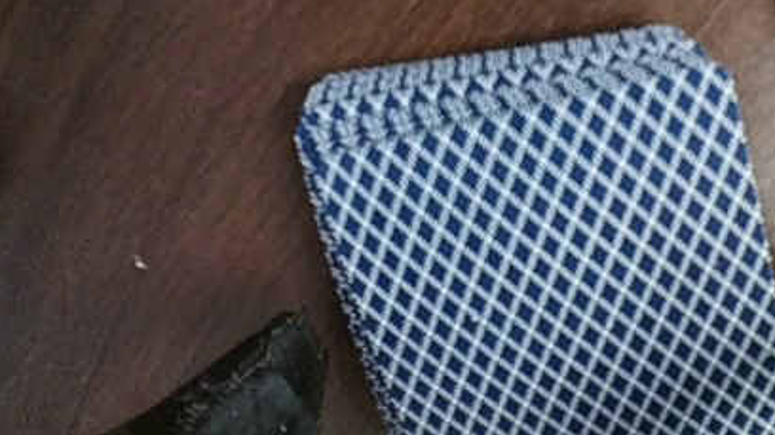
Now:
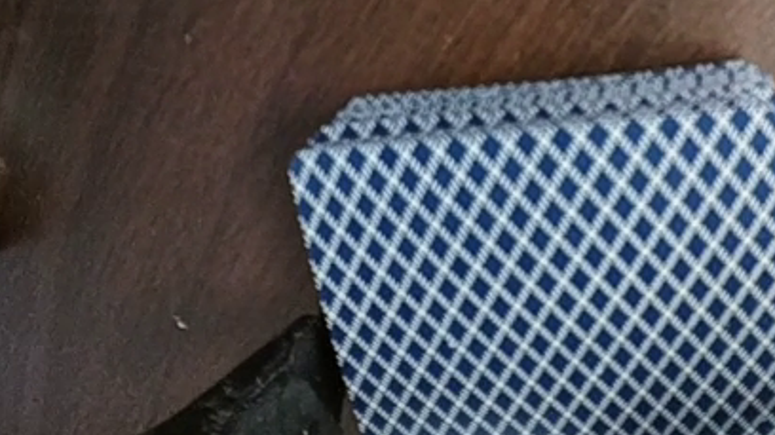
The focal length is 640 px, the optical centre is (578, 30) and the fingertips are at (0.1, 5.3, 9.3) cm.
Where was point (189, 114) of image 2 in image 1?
[176, 58]
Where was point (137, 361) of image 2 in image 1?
[93, 308]
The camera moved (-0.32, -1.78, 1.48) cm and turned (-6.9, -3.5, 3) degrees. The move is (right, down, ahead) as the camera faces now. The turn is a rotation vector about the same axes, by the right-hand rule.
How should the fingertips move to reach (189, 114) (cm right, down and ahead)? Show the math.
Same point in image 1: (176, 58)
Lens distortion: large, but it mostly cancels out here
Without the rotation = (176, 58) rotated by (6.9, 3.5, -3) degrees = (228, 1)
Disparity in y = 1 - 114 = -113 px
Pixels from centre = 1 - 30 = -29 px
Depth = (focal length * move down - pixels from centre * move ahead) / disparity = (640 * (-1.78) - (-29) * 1.48) / (-113) = (-1139.2 - (-42.92)) / (-113) = -1096.28 / (-113) = 9.7 cm
Right of the camera ≈ -6.8 cm
Down from the camera ≈ 1.5 cm
From the fingertips = (right, down, depth) - fingertips = (-6.8, 1.5, 9.7) - (0.1, 5.3, 9.3) = (-6.9, -3.8, 0.4) cm
If I closed now, would that point be between the fingertips? no
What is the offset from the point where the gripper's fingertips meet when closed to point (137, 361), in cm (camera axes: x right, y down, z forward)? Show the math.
Same point in image 1: (93, 308)
Lens distortion: too large to triangulate
Depth ≈ 9.9 cm
Right of the camera ≈ -9.2 cm
Down from the camera ≈ 6.9 cm
From the fingertips = (right, down, depth) - fingertips = (-9.2, 6.9, 9.9) - (0.1, 5.3, 9.3) = (-9.3, 1.6, 0.6) cm
If I closed now, would that point be between the fingertips? no
